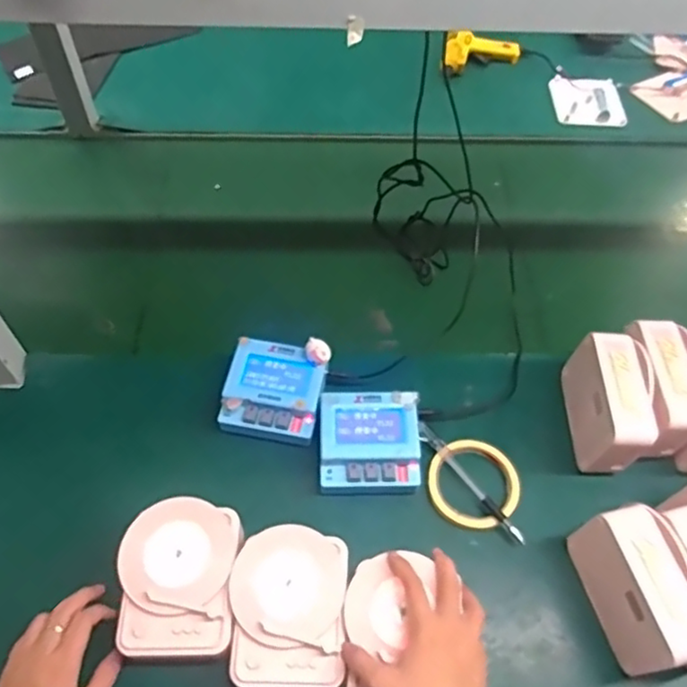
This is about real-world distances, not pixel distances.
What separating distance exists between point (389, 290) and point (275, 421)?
0.261 meters

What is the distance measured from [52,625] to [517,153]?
0.853m

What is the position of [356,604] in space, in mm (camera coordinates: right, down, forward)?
(11, 229, 544)

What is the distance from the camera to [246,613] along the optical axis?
0.536 metres

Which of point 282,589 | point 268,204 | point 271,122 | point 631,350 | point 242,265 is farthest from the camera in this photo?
point 271,122

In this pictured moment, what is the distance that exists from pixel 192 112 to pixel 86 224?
292mm

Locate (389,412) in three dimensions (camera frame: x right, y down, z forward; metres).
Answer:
(0.048, 0.072, 0.649)

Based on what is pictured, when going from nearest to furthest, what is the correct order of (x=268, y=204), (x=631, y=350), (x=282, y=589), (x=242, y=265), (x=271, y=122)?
(x=282, y=589) → (x=631, y=350) → (x=242, y=265) → (x=268, y=204) → (x=271, y=122)

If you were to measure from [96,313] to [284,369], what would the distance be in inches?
13.00

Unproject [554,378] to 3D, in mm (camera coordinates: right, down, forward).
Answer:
(246, 40, 723)

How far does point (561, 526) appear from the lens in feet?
2.073

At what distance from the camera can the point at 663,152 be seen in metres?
0.973

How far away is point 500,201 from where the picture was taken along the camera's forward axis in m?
0.936

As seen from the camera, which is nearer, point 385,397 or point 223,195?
point 385,397

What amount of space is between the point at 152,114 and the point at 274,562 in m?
0.778

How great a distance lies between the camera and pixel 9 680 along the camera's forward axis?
0.517m

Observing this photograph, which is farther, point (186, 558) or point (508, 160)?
point (508, 160)

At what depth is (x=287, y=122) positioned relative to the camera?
3.412ft

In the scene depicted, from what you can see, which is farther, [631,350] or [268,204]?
[268,204]

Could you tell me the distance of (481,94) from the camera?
1010 mm

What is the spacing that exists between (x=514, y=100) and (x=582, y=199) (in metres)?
0.208

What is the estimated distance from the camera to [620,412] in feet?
1.974

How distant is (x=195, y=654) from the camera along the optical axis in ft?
1.731
